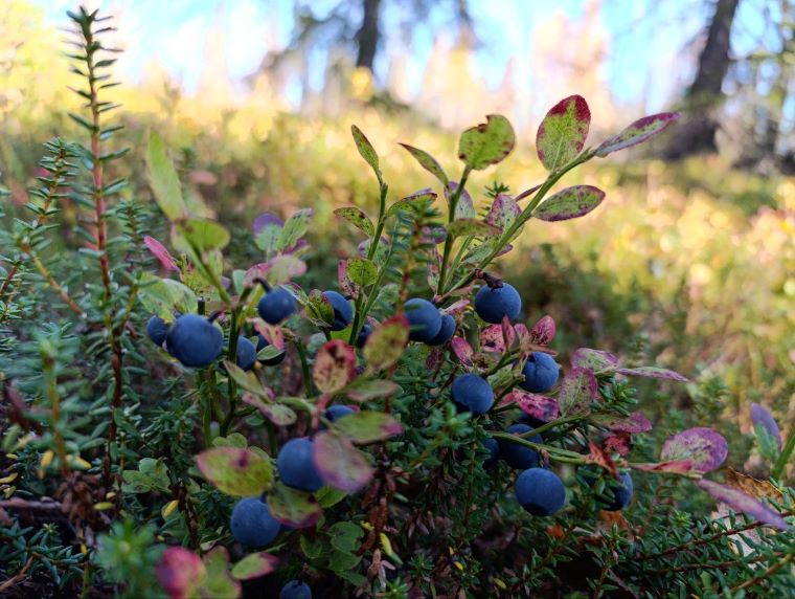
Question: Determine whether the red-tinged leaf at (744,504) is positioned at a distance of less than 8.1cm from the camera. Yes or no?
Answer: no

Question: Determine whether the green leaf at (164,179) is positioned at a distance of less than 30cm from the camera. Yes or no?
Answer: yes

Question: Determine whether the ripe blueberry at (195,340) is positioned at a distance of less than 7.1cm from the camera. Yes or no?
Answer: no

Question: Determine whether the point at (294,504) is positioned at a distance of less than 6cm from the camera. Yes or no?
Answer: no

Question: Determine whether the point at (262,505) is positioned at a distance of less than 20cm from the camera. Yes or no?
Answer: yes

Question: Determine whether the point at (535,373) is positioned at a distance of less than 20cm from the camera. Yes or no?
Answer: yes

